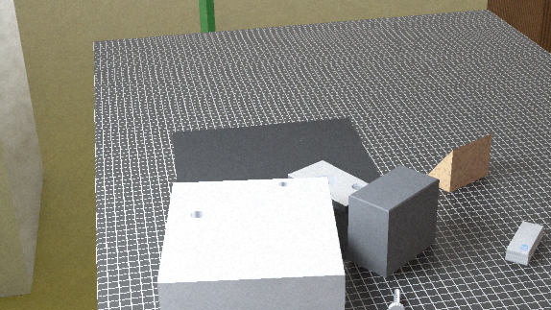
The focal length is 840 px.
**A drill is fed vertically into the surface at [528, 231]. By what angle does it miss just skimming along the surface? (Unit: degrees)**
90 degrees

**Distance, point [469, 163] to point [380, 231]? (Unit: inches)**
8.6 in

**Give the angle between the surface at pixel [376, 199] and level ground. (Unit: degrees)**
1 degree

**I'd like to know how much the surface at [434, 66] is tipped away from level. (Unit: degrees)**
0 degrees

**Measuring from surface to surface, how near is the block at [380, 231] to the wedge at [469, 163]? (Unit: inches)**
3.9 in

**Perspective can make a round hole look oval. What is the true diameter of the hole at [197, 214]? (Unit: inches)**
0.6 in

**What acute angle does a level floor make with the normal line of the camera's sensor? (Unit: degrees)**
27 degrees

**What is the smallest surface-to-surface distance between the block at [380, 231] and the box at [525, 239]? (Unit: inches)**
2.9 in

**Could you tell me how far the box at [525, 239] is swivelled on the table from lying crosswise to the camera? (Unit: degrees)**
60 degrees

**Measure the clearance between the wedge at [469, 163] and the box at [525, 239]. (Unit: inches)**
4.2 in

